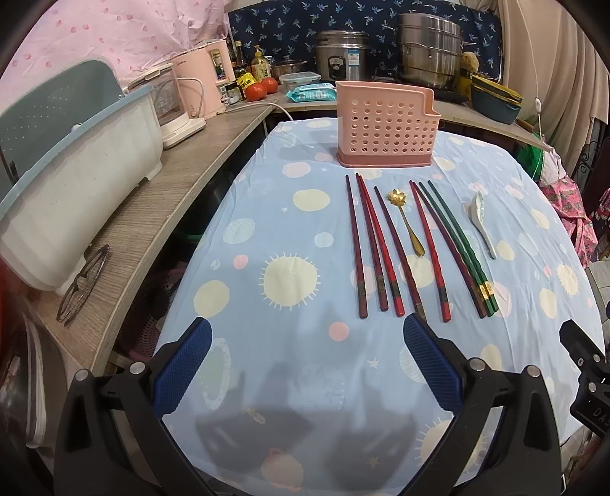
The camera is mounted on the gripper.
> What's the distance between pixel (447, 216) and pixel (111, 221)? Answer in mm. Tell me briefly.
The estimated distance from pixel (111, 221) to pixel (447, 216) is 539 mm.
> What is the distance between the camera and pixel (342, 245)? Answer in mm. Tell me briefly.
The estimated depth of pixel (342, 245) from the camera is 277 mm.
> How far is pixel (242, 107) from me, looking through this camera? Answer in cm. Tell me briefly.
The range from the camera to pixel (242, 107) is 59.8 cm.
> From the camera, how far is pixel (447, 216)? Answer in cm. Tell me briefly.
Pixel (447, 216) appears at a camera distance of 29.4 cm.
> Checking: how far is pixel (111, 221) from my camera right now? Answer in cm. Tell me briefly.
From the lens, pixel (111, 221) is about 29.9 cm away.
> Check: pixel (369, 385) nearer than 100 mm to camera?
nope
